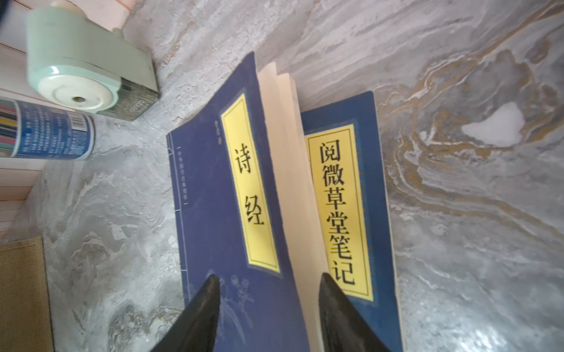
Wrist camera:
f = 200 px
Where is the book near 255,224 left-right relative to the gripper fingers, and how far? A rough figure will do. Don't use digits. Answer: Left one centimetre
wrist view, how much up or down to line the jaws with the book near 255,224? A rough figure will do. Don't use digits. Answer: Up one centimetre
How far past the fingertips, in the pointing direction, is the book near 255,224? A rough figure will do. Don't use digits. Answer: Three centimetres
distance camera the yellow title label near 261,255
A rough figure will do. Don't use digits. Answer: Twelve centimetres
